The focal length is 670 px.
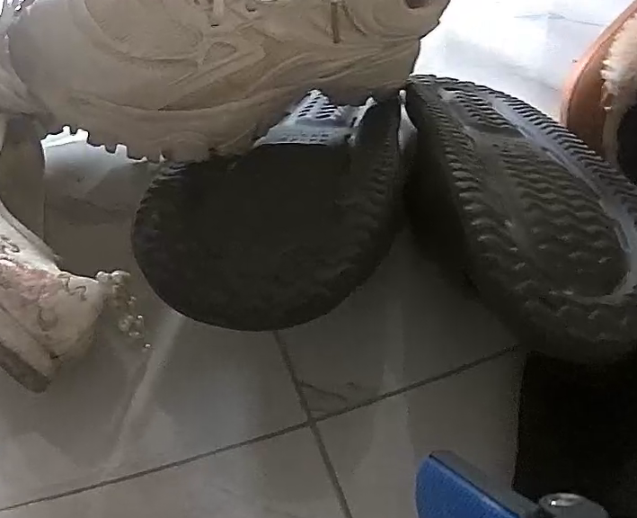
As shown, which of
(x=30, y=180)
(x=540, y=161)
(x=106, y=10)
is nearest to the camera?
(x=106, y=10)

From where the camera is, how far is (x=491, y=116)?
0.39 m

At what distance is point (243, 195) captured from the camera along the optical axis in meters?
0.30

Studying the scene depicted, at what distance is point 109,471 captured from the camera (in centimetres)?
29.8

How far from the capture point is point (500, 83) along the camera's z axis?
0.49 metres

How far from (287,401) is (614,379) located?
156mm

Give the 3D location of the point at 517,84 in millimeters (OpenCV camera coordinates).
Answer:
(157, -135, 495)

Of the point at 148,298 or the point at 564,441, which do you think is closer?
the point at 564,441

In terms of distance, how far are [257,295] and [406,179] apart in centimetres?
12.4

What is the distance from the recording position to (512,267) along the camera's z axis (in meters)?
0.24

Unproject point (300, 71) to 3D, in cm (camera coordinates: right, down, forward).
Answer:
(-0.7, -9.3, 32.6)

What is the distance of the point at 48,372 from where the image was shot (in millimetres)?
285

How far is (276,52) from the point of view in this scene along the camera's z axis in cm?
30.4

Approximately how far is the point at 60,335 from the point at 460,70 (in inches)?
14.52

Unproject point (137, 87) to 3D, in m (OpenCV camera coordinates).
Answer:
(-0.076, -0.075, 0.278)

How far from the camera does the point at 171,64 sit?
11.05 inches

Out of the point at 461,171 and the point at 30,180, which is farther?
the point at 30,180

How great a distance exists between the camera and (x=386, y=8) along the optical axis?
31.2 centimetres

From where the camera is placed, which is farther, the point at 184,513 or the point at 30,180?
the point at 30,180

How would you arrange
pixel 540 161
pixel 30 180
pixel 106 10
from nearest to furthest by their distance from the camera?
pixel 106 10, pixel 540 161, pixel 30 180

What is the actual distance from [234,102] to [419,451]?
18.6 centimetres

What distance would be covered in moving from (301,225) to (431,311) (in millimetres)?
111

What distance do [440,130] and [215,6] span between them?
0.405ft
